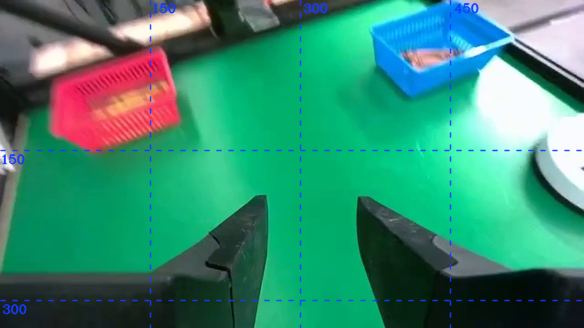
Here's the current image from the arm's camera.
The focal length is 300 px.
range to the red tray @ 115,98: 44cm
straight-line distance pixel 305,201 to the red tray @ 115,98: 33cm
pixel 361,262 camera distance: 29cm
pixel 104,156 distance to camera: 40cm
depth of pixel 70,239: 33cm
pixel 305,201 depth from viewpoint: 33cm
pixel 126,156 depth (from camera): 40cm
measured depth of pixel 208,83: 47cm
